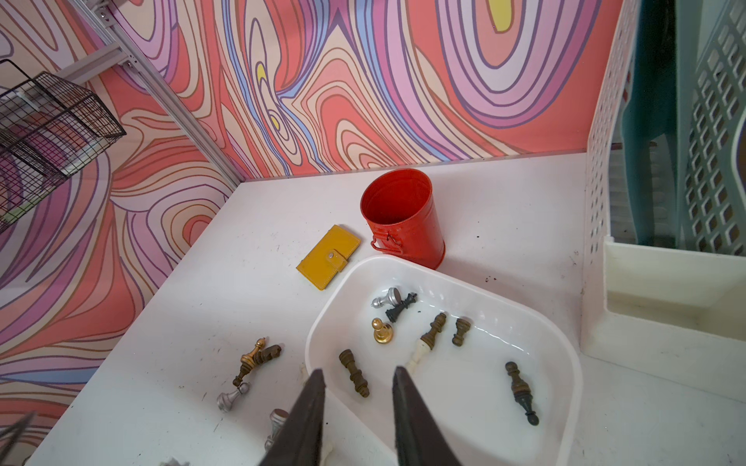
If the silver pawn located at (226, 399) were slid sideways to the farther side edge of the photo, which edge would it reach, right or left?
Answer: Right
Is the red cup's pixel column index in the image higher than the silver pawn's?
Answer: Yes
